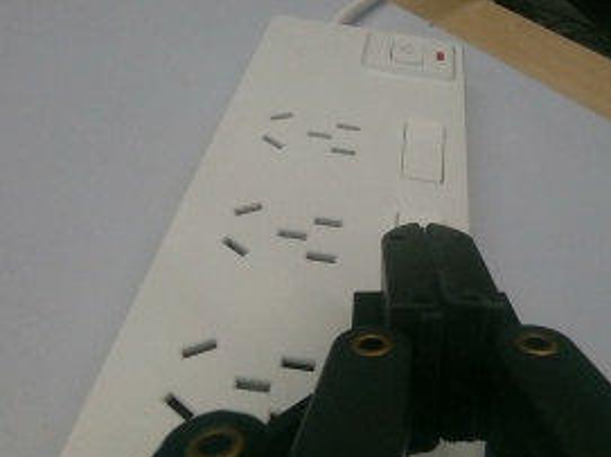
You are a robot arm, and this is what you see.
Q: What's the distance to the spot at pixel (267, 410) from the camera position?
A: Around 107 mm.
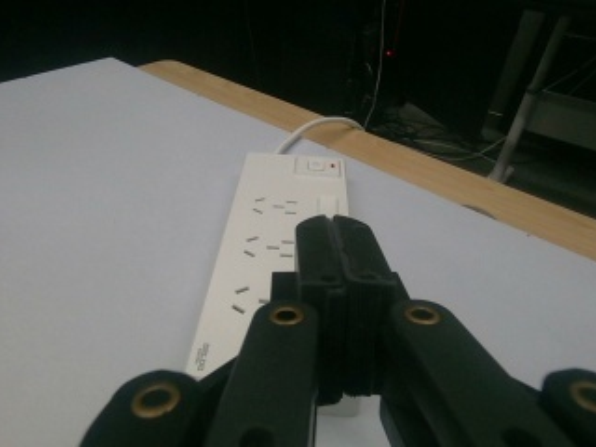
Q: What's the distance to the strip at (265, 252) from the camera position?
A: Around 253 mm.
